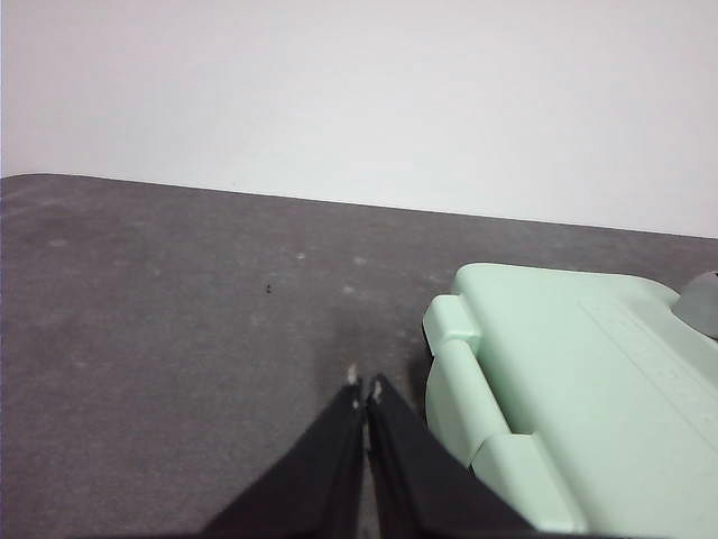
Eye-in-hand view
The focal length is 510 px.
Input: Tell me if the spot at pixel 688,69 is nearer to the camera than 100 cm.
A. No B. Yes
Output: B.
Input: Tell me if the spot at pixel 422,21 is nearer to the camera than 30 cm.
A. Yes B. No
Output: B.
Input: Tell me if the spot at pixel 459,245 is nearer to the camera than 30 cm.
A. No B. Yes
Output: A.
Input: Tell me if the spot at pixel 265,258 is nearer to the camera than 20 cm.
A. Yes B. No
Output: B.
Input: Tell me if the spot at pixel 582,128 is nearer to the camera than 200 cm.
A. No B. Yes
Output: B.
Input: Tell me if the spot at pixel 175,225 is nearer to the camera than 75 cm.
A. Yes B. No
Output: A.
